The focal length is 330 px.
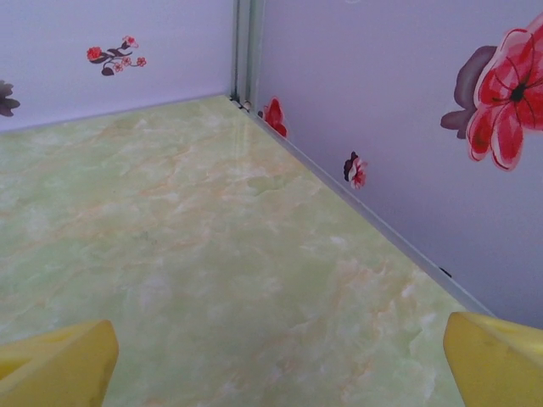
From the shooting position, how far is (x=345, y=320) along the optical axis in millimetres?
239

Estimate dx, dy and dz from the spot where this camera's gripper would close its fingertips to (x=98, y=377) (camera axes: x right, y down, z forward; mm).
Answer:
(-48, 9, -7)

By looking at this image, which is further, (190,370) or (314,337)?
(314,337)

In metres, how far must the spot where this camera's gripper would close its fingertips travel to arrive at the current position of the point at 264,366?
0.134

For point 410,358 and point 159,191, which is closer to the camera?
point 410,358

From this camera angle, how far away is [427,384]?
0.690ft

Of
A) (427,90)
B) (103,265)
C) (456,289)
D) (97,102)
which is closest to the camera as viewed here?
(103,265)

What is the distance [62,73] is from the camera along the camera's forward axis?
1.302 feet

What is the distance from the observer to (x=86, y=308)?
225 mm

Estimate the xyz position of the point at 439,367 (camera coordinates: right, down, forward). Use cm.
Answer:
(11.1, 11.0, 21.9)

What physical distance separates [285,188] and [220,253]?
0.349 ft

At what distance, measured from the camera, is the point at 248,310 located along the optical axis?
236 millimetres

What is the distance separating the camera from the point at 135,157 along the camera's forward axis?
1.170 ft

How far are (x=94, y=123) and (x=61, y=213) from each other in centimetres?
15.8

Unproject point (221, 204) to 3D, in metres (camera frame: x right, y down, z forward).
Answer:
(-0.050, 0.001, 0.315)

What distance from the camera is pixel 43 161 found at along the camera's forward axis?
335 millimetres

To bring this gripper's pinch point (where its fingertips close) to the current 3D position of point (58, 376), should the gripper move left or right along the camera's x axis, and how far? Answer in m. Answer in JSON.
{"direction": "left", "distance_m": 0.049}

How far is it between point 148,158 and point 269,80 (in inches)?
9.20

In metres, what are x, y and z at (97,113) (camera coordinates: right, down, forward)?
(-0.239, -0.124, 0.446)

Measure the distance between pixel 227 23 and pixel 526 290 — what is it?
1.570ft

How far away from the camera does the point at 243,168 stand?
36.2cm

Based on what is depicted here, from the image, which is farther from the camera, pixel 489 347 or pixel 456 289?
pixel 456 289

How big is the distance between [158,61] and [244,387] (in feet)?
1.387

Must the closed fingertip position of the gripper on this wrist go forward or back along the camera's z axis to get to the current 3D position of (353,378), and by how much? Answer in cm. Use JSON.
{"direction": "forward", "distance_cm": 11.6}

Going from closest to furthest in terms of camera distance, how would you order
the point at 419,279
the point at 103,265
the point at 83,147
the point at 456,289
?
1. the point at 103,265
2. the point at 419,279
3. the point at 456,289
4. the point at 83,147

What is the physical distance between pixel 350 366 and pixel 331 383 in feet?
0.059

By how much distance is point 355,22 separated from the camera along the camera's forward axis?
342mm
